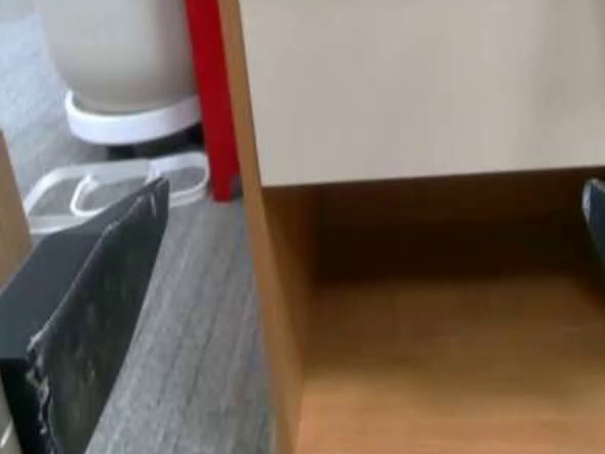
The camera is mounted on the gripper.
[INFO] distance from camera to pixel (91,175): 101.1 centimeters.
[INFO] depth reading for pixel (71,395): 9.2 centimeters.
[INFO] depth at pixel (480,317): 54.0 centimeters.
